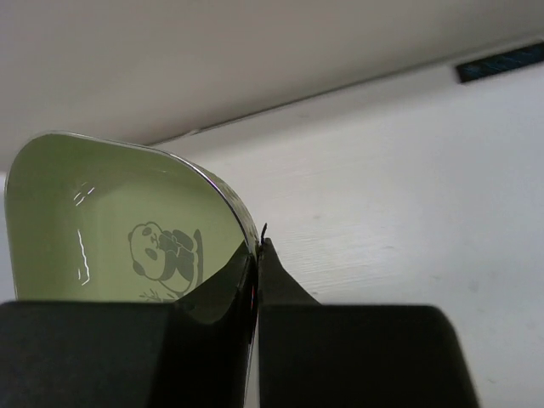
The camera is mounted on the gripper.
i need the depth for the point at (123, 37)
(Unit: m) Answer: approximately 0.38 m
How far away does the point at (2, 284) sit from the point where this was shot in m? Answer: approximately 0.49 m
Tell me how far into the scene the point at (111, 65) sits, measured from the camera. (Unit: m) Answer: approximately 0.41 m
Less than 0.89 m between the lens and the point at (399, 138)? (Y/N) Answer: Y
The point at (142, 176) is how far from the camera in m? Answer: approximately 0.18 m
